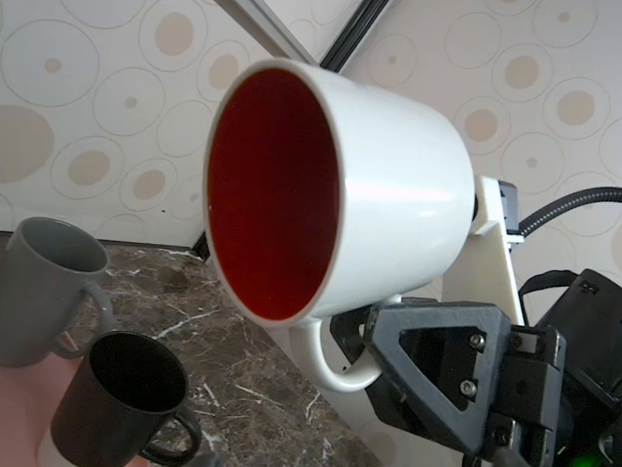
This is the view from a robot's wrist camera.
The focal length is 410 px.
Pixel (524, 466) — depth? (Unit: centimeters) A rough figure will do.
8 cm or so.

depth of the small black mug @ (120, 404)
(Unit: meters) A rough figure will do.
0.33 m from the camera.

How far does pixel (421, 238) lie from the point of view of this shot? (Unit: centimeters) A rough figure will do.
I'd estimate 15 cm.

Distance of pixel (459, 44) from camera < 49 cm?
no

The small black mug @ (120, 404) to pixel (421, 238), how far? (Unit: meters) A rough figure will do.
~0.28 m

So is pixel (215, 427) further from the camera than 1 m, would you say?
no

